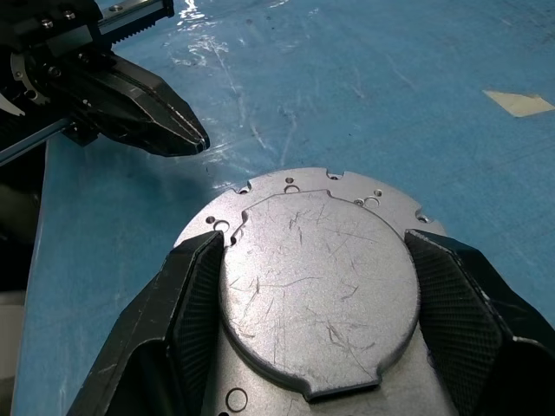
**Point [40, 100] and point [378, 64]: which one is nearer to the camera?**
Point [40, 100]

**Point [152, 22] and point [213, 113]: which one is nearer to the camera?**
Point [152, 22]

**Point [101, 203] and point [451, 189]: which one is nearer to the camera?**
Point [451, 189]

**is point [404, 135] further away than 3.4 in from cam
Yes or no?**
Yes

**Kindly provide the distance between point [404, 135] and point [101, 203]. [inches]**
Approx. 6.9 in

